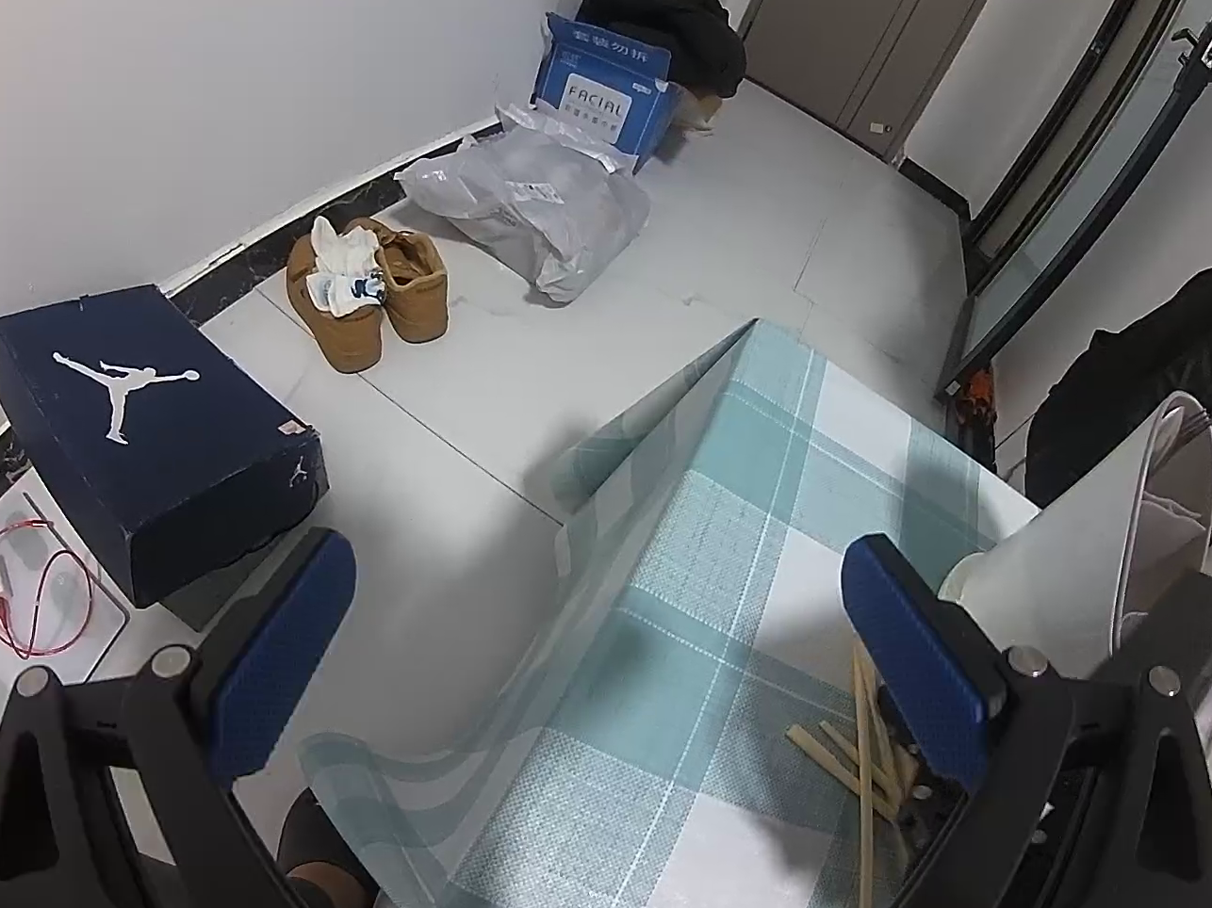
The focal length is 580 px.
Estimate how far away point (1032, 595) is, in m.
0.19
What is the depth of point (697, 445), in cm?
28.3
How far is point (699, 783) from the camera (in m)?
0.18
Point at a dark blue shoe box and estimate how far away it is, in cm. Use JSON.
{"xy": [153, 433], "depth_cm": 40.1}
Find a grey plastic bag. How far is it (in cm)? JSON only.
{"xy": [539, 207], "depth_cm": 83.4}
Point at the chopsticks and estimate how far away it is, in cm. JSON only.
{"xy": [864, 763], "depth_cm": 15.4}
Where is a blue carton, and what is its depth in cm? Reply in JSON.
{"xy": [605, 89], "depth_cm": 111.9}
